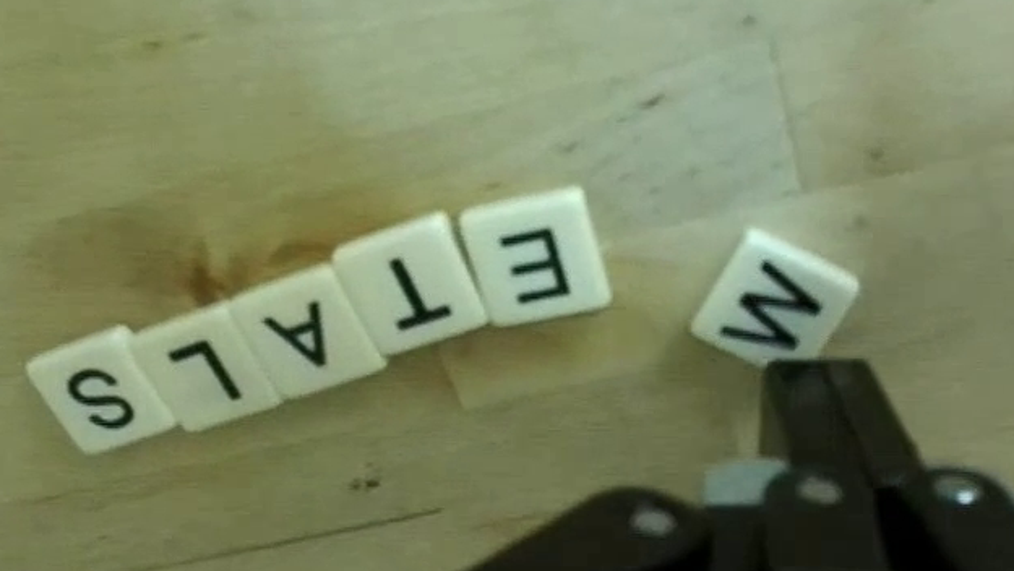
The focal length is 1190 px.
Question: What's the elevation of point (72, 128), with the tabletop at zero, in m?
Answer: ~0.000 meters

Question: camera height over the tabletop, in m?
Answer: ~0.161 meters

